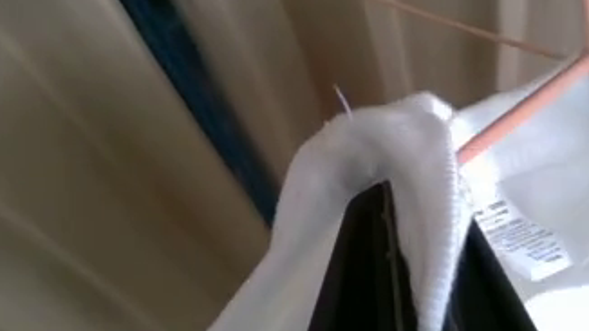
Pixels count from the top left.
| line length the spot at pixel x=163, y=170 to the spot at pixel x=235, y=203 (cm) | 12 |
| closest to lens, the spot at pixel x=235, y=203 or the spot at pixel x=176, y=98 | spot at pixel x=176, y=98 |
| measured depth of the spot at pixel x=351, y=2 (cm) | 69 |
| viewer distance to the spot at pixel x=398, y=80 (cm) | 81 |
